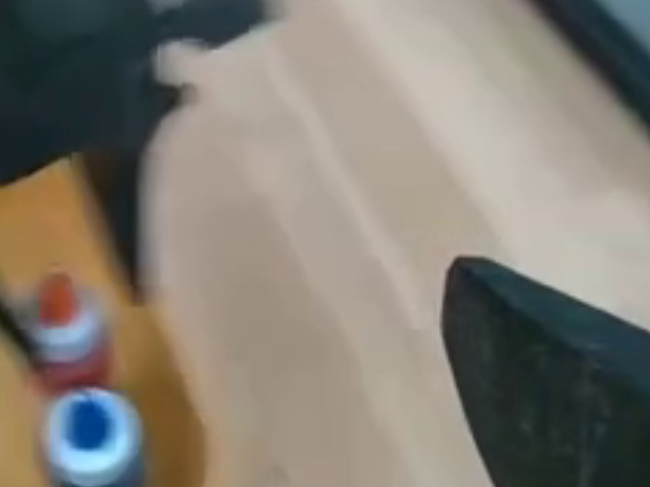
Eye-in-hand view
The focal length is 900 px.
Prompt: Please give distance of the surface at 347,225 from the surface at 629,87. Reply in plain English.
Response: The distance is about 16.9cm.

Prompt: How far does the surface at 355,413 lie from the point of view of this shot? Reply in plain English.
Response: 39.4cm or so.

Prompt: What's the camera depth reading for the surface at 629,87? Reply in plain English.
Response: It's about 50.0cm away.

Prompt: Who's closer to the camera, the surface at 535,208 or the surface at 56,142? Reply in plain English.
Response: That would be the surface at 56,142.

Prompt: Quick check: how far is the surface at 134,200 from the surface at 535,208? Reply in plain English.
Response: Somewhere around 23.8cm.

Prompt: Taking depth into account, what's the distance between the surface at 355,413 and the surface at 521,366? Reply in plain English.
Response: I'd say 30.1cm.

